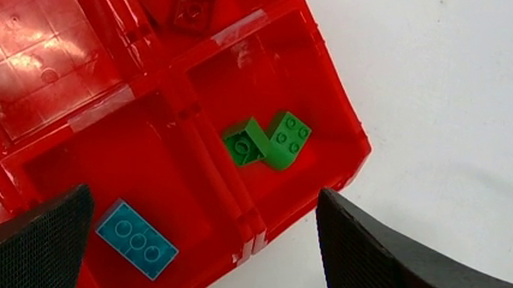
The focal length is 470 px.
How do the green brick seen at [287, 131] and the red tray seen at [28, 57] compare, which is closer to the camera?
The red tray, it seems.
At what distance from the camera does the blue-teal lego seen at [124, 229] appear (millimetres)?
Roughly 368 mm.
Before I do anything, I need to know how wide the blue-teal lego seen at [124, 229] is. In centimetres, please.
3.2 cm, roughly.
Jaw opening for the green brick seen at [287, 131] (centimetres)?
Probably around 3.5 cm.
